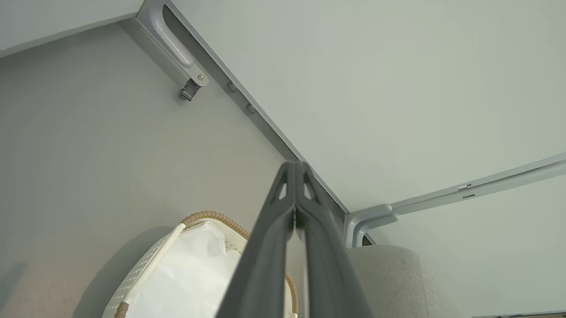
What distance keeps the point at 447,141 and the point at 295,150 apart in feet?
1.481

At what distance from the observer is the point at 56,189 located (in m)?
0.373

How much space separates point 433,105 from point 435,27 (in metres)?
0.194

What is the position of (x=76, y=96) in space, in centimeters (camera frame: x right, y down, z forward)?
(-38.8, -11.7, 43.8)

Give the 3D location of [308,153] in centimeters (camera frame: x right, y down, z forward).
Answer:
(8.9, -1.9, 81.2)

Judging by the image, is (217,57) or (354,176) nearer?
(217,57)

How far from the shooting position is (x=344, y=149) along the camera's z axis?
761 millimetres

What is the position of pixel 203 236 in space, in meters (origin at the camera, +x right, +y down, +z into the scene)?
(-0.138, 0.135, 0.420)

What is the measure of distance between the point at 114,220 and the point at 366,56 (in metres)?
0.635

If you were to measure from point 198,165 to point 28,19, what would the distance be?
1.249 feet

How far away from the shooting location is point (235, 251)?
1.511 feet

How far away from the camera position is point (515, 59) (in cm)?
49.2

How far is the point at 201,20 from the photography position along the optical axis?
24.14 inches

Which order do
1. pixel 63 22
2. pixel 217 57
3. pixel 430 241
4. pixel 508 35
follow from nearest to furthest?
pixel 63 22
pixel 508 35
pixel 217 57
pixel 430 241

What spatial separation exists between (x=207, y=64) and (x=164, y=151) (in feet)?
1.137

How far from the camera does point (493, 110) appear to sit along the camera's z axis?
57.3cm

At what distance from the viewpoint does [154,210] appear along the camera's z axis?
475 millimetres

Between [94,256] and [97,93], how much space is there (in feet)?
1.023

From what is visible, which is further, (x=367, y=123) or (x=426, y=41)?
(x=367, y=123)

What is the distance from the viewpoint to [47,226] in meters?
0.348

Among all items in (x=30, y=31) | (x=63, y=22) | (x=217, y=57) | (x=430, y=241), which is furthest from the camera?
(x=430, y=241)

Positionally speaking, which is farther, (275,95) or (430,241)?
(430,241)

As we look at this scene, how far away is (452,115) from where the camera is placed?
0.609m
